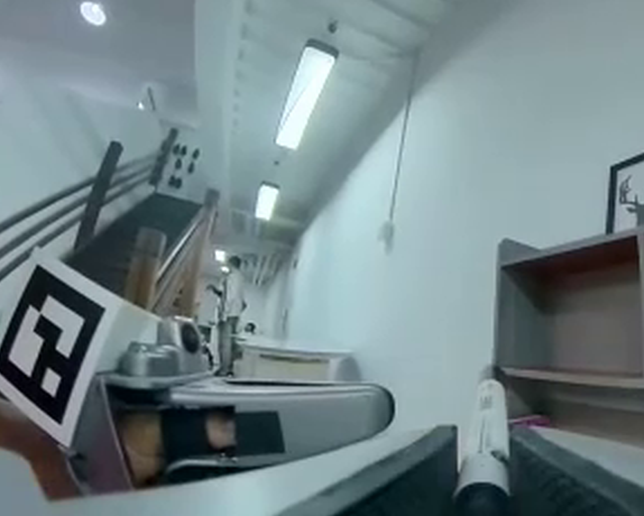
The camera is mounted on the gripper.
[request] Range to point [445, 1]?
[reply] Point [445, 1] sits about 156 centimeters away.
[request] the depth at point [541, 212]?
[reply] Its depth is about 67 centimeters.
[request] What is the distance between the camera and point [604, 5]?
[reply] The camera is 54 centimeters from point [604, 5].
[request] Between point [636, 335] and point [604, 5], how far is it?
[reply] Roughly 86 centimeters.
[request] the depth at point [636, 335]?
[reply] 38 centimeters, roughly.
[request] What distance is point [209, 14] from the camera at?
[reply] Depth: 189 centimeters.
